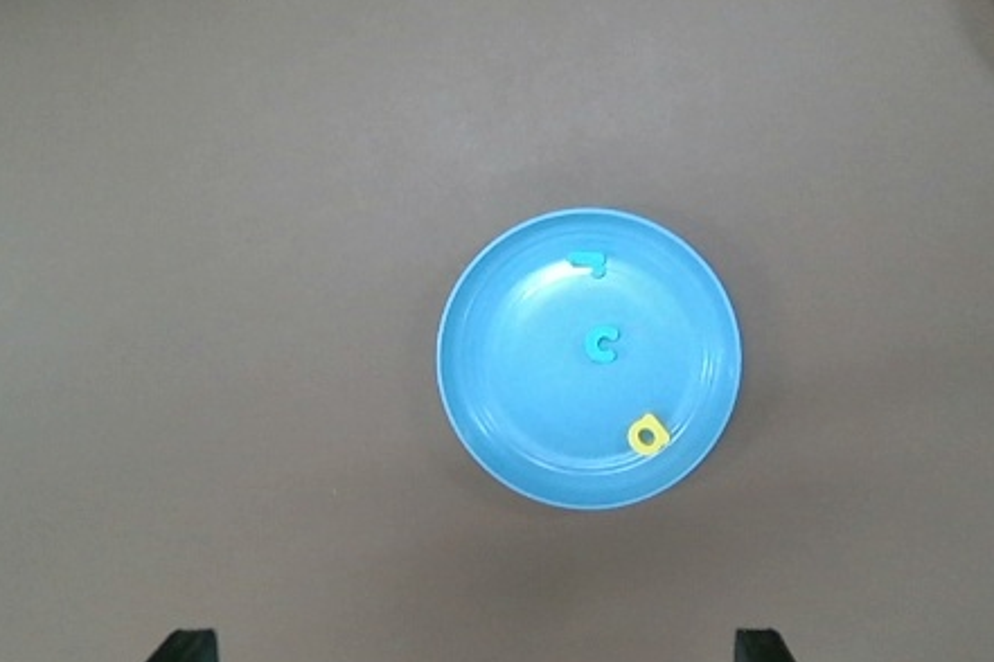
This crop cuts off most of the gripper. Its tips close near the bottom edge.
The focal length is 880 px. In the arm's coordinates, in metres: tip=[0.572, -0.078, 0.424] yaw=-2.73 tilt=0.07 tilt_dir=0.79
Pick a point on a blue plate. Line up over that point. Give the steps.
Blue plate: pixel (508, 379)
Spot straight below the gripper: (562, 337)
Offset right in the image ≈ -0.037 m
Offset up in the image ≈ -0.027 m
Image right, in the arm's axes = (cos(yaw), sin(yaw)) = (cos(-2.73), sin(-2.73)) = (-0.916, -0.400)
Image up, in the arm's axes = (-sin(yaw), cos(yaw)) = (0.400, -0.916)
Move = offset right * image right + offset up * image up = -0.037 * (-0.916, -0.400) + (-0.027) * (0.400, -0.916) = (0.023, 0.040) m
New position = tip + move = (0.572, -0.078) + (0.023, 0.040) = (0.595, -0.038) m
Length of the move = sqrt(0.023^2 + 0.040^2) = 0.046 m
Already lined up (within 0.02 m)? 0.046 >= 0.02, so no
